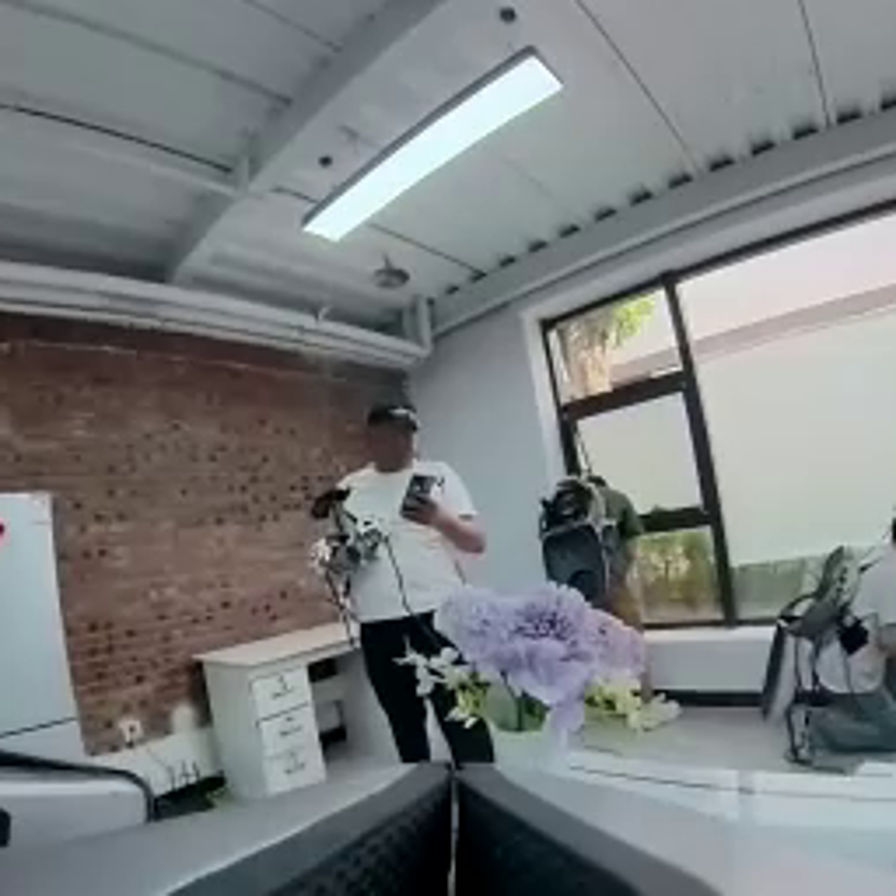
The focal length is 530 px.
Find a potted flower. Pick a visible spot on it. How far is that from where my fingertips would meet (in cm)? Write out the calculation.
Where the fingertips would meet: at (433, 764), depth ~ 10.7 cm
Potted flower: at (523, 666), depth ~ 31.4 cm
Ahead = object depth - fingertip depth = 31.4 - 10.7 = 20.7 cm
Right of the fingertips ~ 4.2 cm
Down from the fingertips ~ 3.9 cm
Straight-line distance = sqrt(ahead**2 + right**2 + down**2) = sqrt(20.7**2 + 4.2**2 + 3.9**2) = 21.5 cm
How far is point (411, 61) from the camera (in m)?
1.571
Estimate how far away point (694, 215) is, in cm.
248.4
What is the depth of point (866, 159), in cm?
193.3
